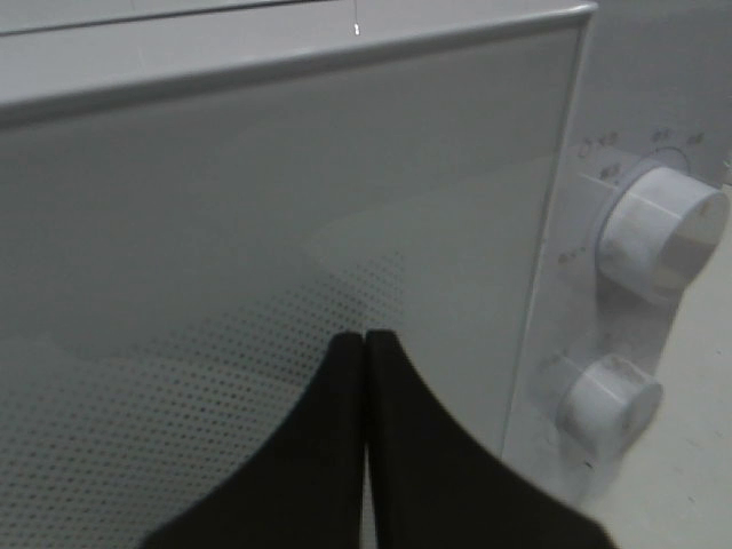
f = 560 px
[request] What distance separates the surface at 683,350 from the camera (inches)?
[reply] Looks like 16.4 inches.
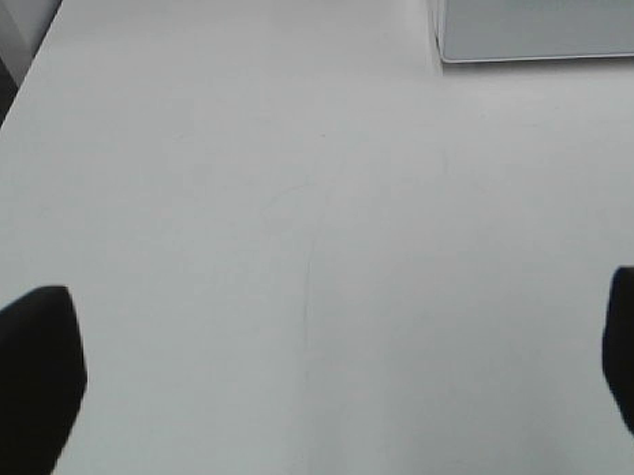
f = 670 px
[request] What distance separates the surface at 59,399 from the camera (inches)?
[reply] Looks like 4.6 inches.
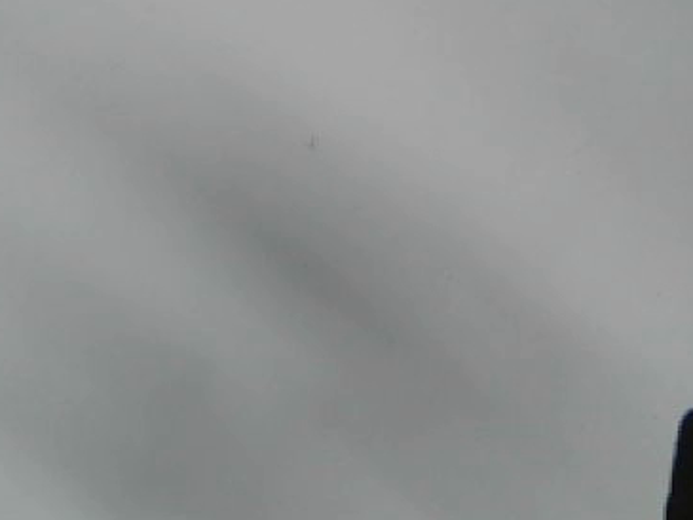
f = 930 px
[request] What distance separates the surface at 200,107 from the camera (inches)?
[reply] Looks like 11.1 inches.
